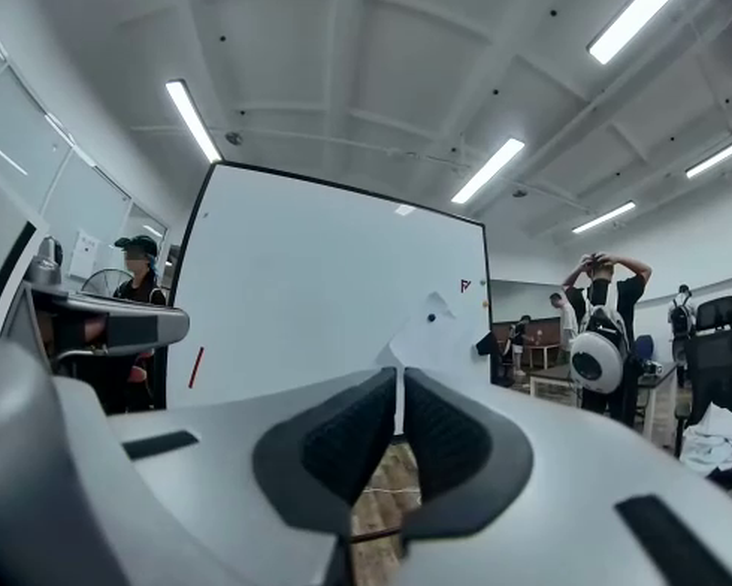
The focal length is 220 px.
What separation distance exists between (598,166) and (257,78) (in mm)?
5259

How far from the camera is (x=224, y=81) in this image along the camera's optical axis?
6.289ft

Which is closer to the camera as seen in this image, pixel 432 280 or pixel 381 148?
pixel 432 280

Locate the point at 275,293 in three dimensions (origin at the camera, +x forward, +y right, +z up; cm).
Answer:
(70.6, -28.6, -0.7)

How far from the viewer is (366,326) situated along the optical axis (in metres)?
0.779

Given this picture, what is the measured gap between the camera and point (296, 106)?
2.407 m

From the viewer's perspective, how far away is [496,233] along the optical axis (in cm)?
442.8

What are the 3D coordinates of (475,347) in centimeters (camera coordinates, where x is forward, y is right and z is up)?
(88.7, 45.6, -24.3)

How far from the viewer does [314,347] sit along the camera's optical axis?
72.2 centimetres

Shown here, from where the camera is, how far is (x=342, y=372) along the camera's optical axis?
28.99 inches

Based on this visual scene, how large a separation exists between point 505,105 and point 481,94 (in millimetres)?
427

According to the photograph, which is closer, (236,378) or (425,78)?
(236,378)

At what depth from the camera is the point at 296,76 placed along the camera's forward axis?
1.942m

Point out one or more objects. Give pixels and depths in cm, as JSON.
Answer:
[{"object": "paper", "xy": [430, 331], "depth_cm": 85.1}]

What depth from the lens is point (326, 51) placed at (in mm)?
1611

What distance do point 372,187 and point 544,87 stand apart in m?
3.244

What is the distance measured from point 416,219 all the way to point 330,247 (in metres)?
0.388

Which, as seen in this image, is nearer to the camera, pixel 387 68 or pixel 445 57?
pixel 445 57
